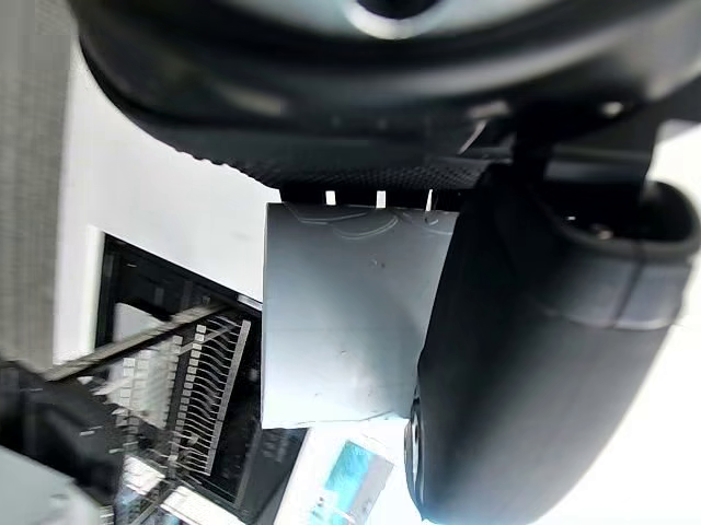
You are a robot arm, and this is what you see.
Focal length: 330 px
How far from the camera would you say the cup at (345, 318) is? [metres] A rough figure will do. 0.09 m.
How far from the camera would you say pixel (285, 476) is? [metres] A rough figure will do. 0.72 m.
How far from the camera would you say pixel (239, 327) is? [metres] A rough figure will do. 0.68 m.
